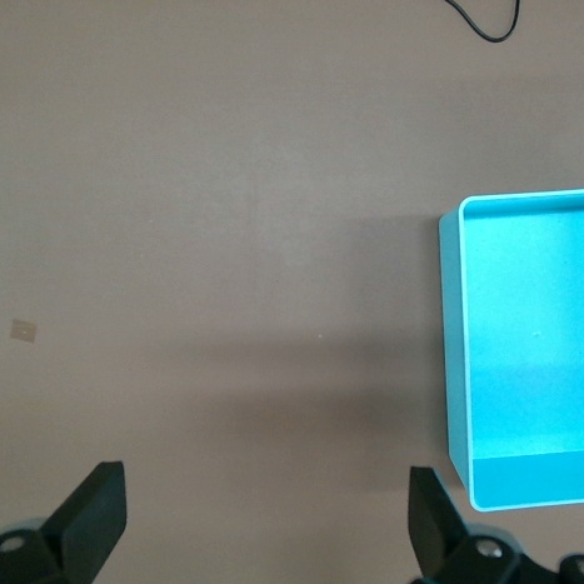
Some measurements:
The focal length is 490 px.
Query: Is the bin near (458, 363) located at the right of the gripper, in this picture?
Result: yes
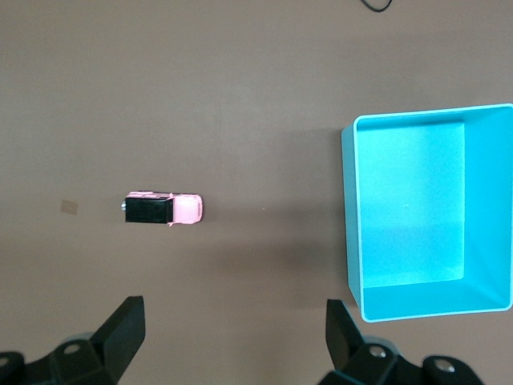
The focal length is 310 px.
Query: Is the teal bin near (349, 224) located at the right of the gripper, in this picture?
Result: yes
